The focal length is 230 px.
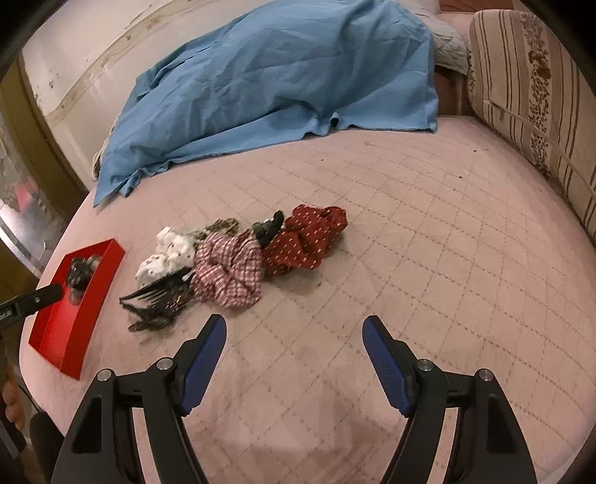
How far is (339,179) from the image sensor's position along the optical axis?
0.292 m

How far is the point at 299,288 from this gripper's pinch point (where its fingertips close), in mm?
77

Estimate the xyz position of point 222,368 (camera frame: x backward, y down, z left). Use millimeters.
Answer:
(-169, 95, 60)

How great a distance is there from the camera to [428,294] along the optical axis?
0.168m

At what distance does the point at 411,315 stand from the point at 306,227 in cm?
11.4

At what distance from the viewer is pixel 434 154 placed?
0.289 m

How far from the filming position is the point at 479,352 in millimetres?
121

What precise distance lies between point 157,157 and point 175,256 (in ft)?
1.544

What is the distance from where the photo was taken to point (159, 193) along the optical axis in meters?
0.416

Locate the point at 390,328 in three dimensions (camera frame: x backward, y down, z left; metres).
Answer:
(-0.160, 0.056, -0.075)

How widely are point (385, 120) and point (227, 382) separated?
1.662 ft

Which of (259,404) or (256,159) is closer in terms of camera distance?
(259,404)

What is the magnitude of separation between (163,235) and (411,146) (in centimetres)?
39.2

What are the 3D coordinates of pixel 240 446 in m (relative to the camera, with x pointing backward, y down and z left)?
(-0.122, 0.142, 0.040)

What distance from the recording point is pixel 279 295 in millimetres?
206

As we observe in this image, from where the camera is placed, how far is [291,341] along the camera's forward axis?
0.574 feet

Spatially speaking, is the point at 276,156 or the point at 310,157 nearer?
the point at 310,157

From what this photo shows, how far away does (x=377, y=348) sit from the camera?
0.091 m

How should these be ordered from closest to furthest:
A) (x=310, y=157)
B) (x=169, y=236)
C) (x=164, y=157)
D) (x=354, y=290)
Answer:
1. (x=354, y=290)
2. (x=169, y=236)
3. (x=310, y=157)
4. (x=164, y=157)

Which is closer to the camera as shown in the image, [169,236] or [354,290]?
[354,290]

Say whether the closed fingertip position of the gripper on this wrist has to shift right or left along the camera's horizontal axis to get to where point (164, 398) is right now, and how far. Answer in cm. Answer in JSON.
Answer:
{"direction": "left", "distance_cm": 4.3}

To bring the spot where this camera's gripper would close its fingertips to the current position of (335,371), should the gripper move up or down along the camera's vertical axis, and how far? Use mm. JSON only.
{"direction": "down", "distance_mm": 48}

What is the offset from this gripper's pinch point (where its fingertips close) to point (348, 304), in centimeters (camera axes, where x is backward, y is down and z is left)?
(-5.4, 0.4, -4.4)

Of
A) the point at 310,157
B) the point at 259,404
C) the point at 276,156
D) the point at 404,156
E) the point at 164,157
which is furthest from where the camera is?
the point at 164,157

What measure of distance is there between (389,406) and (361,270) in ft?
0.393

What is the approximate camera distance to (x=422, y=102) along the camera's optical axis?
34.0cm

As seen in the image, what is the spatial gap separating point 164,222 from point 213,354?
31.9 centimetres
